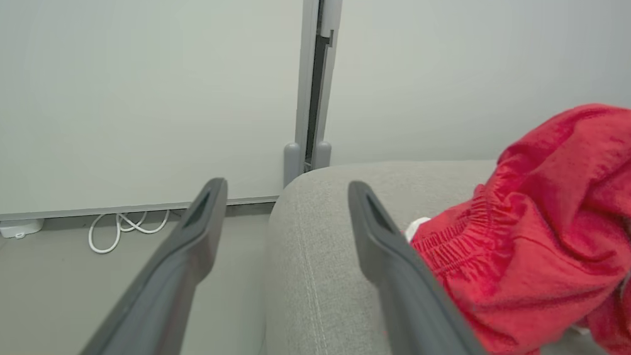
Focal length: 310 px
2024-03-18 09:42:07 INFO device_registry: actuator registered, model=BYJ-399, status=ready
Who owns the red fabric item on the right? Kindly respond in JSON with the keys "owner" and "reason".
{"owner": null, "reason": "The owner cannot be determined from the photo."}

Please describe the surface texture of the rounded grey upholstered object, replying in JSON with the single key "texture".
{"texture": "woven fabric"}

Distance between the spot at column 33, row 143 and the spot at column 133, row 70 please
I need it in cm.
I'd say 28.6 centimeters.

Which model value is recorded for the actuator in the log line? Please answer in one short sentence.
The recorded actuator model is BYJ-399.

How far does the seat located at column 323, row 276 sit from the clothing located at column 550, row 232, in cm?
It comes to 19.1 centimeters.

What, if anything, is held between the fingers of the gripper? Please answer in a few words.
Nothing; the gripper is empty.

